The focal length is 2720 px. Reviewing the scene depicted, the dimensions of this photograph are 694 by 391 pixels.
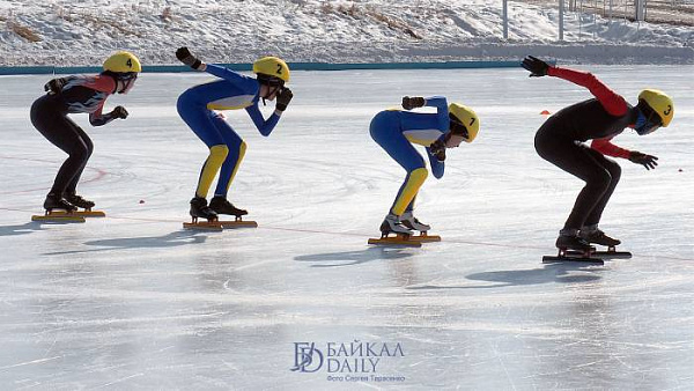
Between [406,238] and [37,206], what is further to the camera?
[37,206]

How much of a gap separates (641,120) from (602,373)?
5052 mm

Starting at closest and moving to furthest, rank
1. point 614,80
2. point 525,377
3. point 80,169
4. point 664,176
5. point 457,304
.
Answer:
point 525,377, point 457,304, point 80,169, point 664,176, point 614,80

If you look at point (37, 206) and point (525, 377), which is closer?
point (525, 377)

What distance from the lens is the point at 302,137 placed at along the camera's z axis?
98.9 ft

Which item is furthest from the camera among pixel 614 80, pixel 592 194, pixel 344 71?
pixel 344 71

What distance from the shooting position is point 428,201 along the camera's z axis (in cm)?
1922

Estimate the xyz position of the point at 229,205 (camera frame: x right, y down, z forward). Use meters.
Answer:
(-0.75, 0.06, 17.33)

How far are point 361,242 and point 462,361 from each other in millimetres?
6429

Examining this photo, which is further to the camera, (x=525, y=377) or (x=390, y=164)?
(x=390, y=164)

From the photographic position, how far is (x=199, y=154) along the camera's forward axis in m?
26.6

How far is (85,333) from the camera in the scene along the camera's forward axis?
10.3m

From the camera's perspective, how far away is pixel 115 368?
9117 mm

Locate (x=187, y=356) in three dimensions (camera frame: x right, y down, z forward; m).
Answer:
(-0.55, 0.56, 9.49)

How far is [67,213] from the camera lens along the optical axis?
17875mm

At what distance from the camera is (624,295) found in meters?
12.1

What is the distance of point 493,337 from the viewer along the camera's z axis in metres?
10.2

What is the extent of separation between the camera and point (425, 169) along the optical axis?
15.7m

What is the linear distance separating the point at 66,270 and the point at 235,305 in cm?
221

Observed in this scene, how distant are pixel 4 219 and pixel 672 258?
5308 millimetres

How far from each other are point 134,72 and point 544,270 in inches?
194

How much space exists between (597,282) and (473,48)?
6714cm

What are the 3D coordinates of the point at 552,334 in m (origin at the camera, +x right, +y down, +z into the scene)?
(0.78, 0.53, 10.33)
